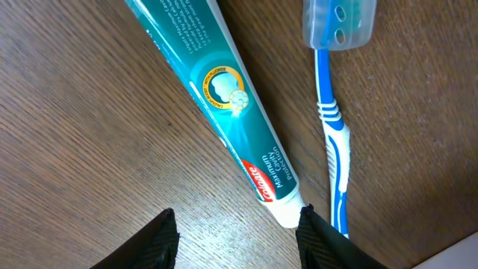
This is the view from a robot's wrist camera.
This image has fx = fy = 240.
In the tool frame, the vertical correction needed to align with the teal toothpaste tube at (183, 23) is 7.0 cm up.
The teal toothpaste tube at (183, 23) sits 7.5 cm from the gripper's fingertips.
